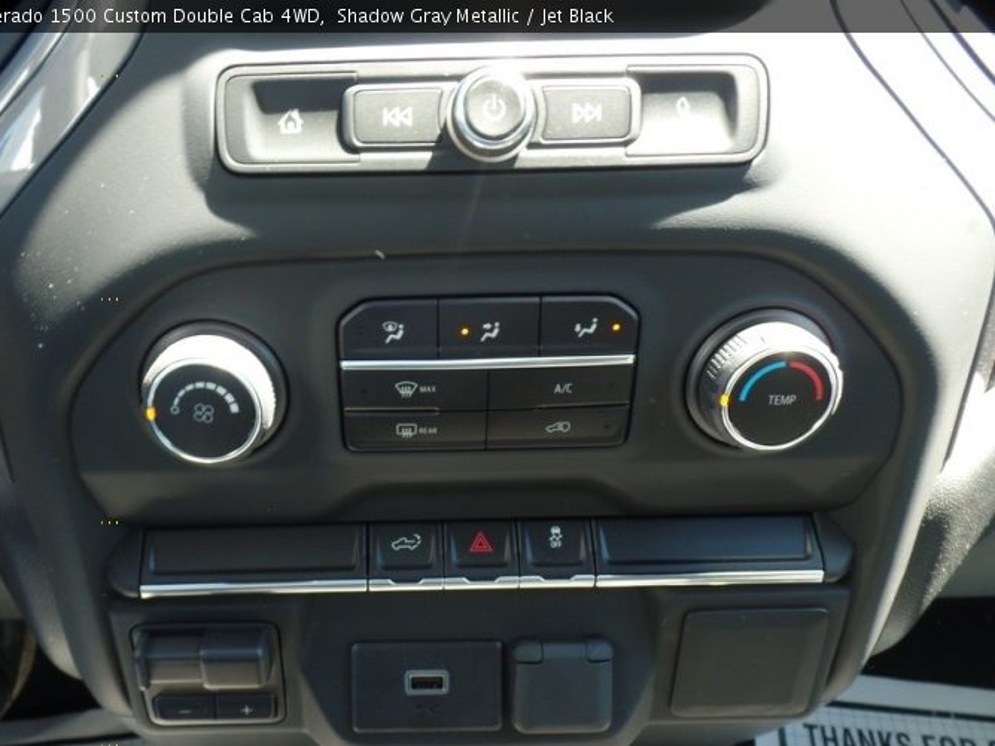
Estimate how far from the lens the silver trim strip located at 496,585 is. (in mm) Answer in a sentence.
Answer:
Looking through the camera, the silver trim strip located at 496,585 is about 631 mm away.
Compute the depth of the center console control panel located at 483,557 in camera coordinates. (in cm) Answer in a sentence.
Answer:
The estimated depth of the center console control panel located at 483,557 from the camera is 63.0 cm.
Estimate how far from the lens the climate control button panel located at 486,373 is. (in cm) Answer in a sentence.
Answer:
The climate control button panel located at 486,373 has a depth from the camera of 58.3 cm.
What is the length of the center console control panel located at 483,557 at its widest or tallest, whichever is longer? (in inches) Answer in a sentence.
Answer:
Measured end to end, the center console control panel located at 483,557 is approximately 11.5 in.
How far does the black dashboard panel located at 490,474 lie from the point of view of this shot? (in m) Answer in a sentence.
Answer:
Along the camera's viewing axis, the black dashboard panel located at 490,474 is 0.614 m out.
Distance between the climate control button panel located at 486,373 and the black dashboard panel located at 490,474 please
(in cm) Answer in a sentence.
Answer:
The distance separating the climate control button panel located at 486,373 and the black dashboard panel located at 490,474 is roughly 5.0 cm.
